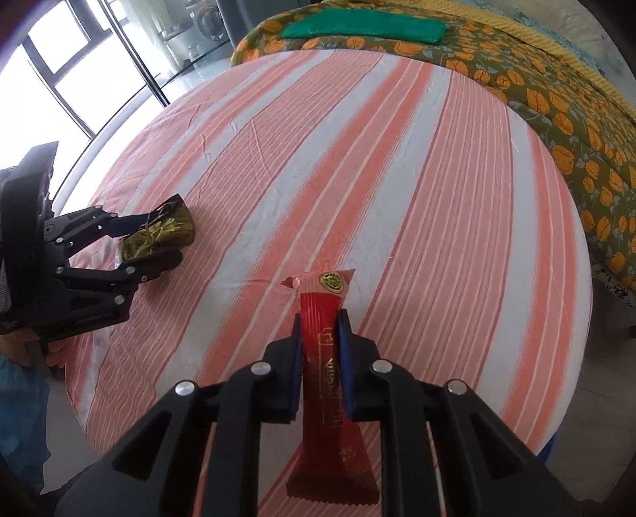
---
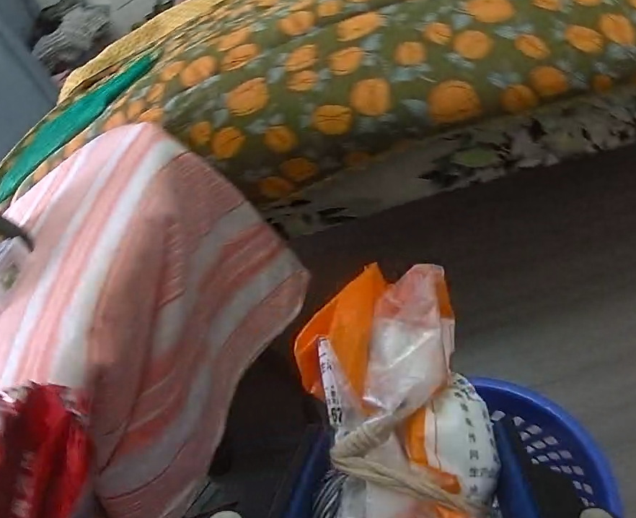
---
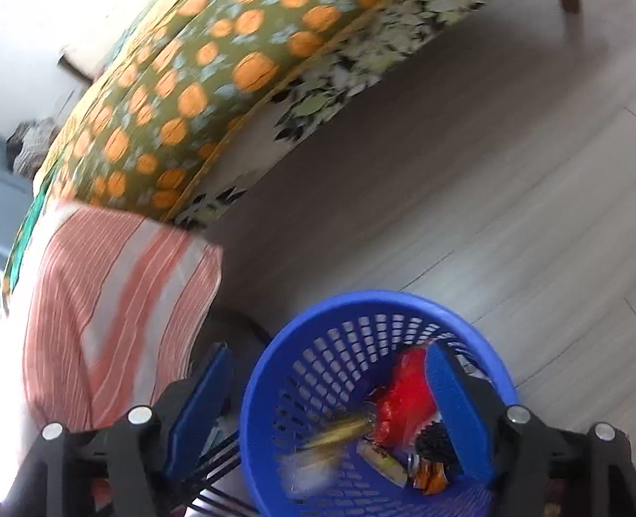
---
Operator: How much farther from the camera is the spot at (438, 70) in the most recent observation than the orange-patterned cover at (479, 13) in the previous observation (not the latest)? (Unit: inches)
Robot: 8.9 inches
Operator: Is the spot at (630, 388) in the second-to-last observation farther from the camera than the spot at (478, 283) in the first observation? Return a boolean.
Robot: true
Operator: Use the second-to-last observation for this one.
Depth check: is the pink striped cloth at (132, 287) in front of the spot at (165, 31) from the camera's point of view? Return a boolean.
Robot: true
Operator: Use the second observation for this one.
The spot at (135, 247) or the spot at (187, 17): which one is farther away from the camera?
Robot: the spot at (187, 17)
